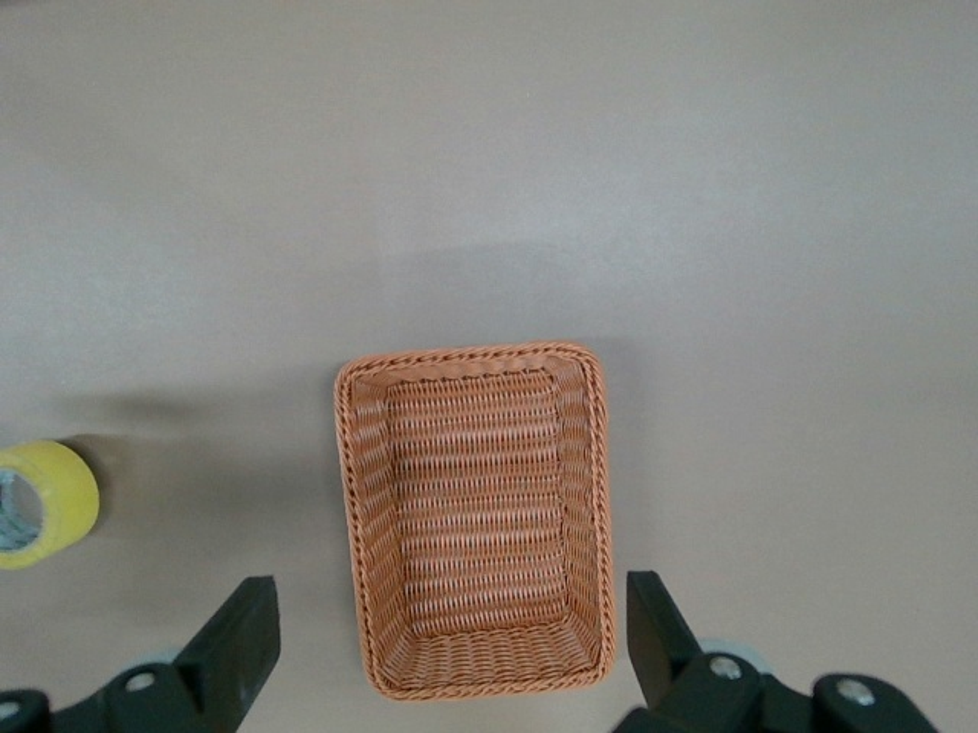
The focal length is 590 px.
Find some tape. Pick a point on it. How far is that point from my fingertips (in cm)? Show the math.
Where the fingertips would meet: pixel (453, 584), depth ~ 16.4 cm
Tape: pixel (49, 489), depth ~ 53.1 cm
Forward = object depth - fingertip depth = 53.1 - 16.4 = 36.7 cm
Right of the fingertips ~ -39.1 cm
Down from the fingertips ~ 5.0 cm
Straight-line distance = sqrt(forward**2 + right**2 + down**2) = sqrt(36.7**2 + (-39.1)**2 + 5.0**2) = 53.9 cm
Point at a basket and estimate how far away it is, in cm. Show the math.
Location: (474, 449)
Opposite edges: (466, 349), (491, 693)
Size in the image = sqrt((491 - 466)**2 + (693 - 349)**2) = 345 px
Physical size ~ 32.9 cm
Distance = focal length * physical size / size in the image = 590 * 32.9 / 345 = 56.3 cm
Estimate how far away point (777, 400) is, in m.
0.595
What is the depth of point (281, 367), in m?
0.592
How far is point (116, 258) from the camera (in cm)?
57.8
